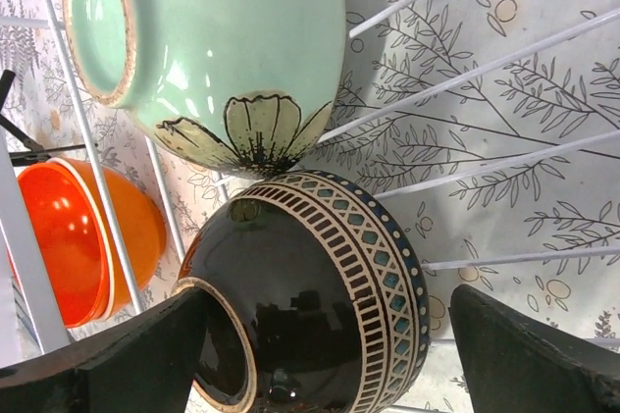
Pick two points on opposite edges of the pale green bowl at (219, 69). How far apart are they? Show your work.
Real size ≈ 9.4 cm
Edge pixels: (86, 89), (336, 89)
Apparent size = 336 - 86 = 250 px
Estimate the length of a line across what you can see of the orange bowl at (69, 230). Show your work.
Real size ≈ 10.6 cm
Edge pixels: (48, 164), (96, 316)
Apparent size = sqrt((96 - 48)^2 + (316 - 164)^2) = 159 px
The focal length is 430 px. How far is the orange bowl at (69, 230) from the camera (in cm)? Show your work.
Depth = focal length * real size / apparent size = 430 * 10.6 / 159 = 28.7 cm
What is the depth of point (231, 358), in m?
0.144
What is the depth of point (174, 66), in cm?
13.6
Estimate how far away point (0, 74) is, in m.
0.472
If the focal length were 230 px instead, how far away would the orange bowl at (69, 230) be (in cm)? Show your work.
Depth = focal length * real size / apparent size = 230 * 10.6 / 159 = 15.3 cm
